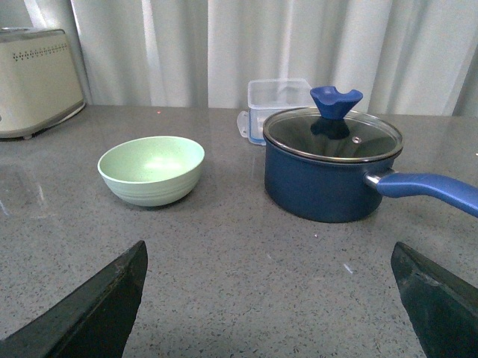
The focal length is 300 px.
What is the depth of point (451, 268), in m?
0.29
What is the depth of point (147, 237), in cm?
33.2
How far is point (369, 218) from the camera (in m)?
0.36
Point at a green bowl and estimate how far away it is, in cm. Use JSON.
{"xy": [151, 171], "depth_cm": 42.7}
